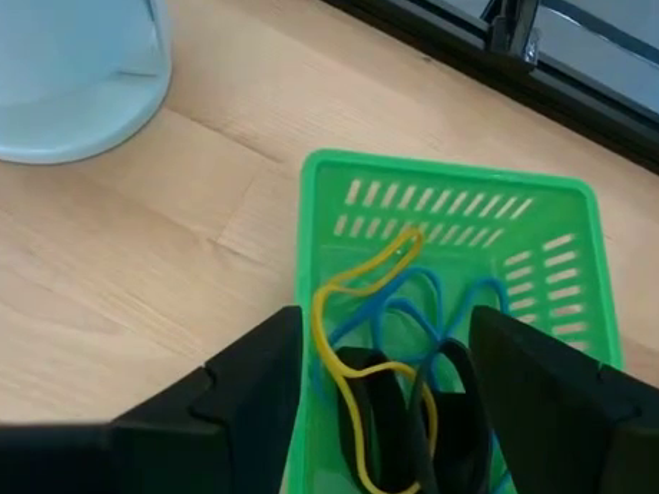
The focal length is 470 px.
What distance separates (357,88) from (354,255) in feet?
0.299

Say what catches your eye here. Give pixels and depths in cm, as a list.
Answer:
- small basket (523, 236): 19.8 cm

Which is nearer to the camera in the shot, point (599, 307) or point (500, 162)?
point (599, 307)

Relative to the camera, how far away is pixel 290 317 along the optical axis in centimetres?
9.6

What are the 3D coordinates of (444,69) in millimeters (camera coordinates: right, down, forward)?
(64, -98, 254)

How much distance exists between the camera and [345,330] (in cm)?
19.7

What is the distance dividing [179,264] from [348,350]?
0.079 metres

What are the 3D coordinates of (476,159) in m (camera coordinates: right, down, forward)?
(0.077, -0.045, 0.240)

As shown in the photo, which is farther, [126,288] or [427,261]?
[427,261]

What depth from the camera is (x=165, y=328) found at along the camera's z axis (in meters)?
0.190

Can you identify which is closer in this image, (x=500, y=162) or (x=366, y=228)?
(x=366, y=228)

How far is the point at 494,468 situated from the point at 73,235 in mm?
199

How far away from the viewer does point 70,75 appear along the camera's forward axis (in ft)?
0.507

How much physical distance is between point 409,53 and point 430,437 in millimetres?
194

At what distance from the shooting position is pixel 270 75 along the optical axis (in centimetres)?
23.4

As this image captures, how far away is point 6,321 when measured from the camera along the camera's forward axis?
18.1 cm

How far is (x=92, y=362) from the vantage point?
0.595ft

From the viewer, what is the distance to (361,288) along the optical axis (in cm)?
20.3
